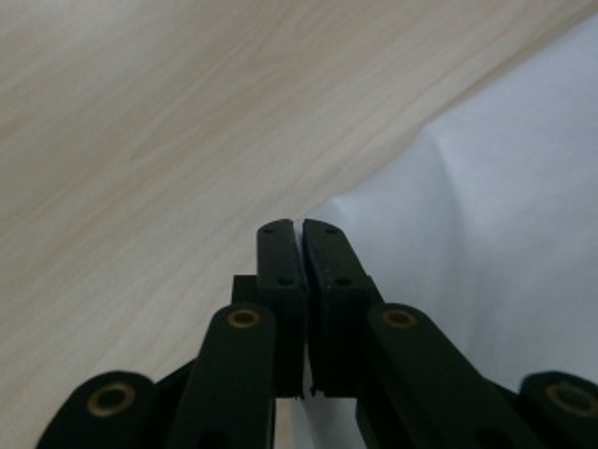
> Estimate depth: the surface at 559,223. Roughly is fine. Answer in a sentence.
The distance from the camera to the surface at 559,223 is 18 centimeters.
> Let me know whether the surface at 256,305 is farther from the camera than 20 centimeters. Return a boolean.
false
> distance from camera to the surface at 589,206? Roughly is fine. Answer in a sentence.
The camera sees the surface at 589,206 at a depth of 18 centimeters.
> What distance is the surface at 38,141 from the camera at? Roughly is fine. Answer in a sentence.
The range from the camera to the surface at 38,141 is 20 centimeters.
